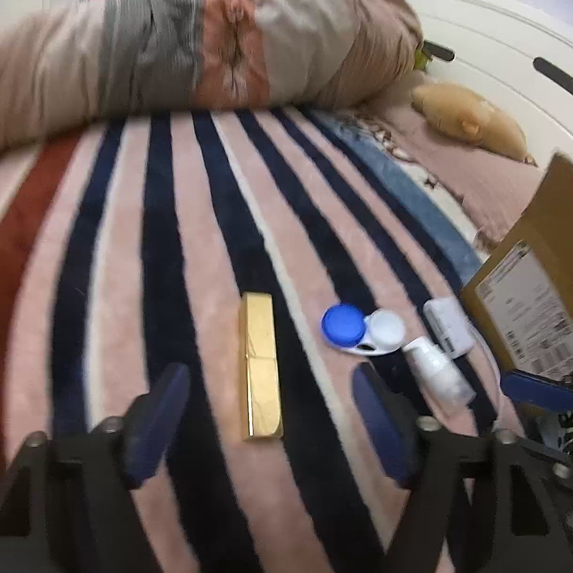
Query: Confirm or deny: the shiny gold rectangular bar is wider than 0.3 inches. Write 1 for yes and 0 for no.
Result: 1
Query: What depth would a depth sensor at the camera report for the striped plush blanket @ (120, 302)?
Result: Around 6.9 inches.
